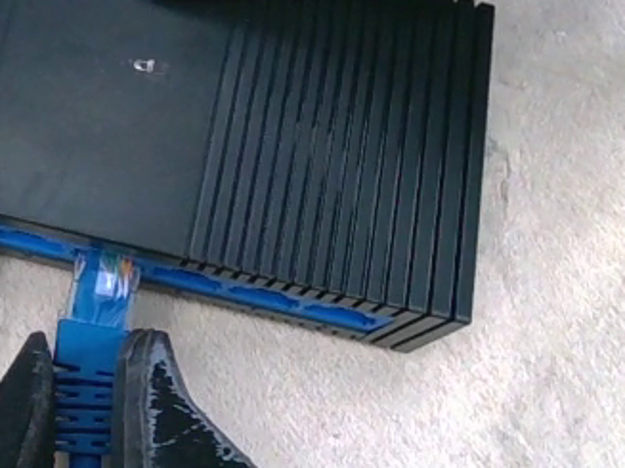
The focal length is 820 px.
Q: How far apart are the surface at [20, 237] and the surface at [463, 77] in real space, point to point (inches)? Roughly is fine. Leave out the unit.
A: 3
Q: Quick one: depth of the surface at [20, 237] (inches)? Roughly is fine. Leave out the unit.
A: 5
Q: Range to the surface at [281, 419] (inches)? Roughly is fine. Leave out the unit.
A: 6
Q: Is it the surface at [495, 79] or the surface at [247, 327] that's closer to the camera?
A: surface at [247, 327]
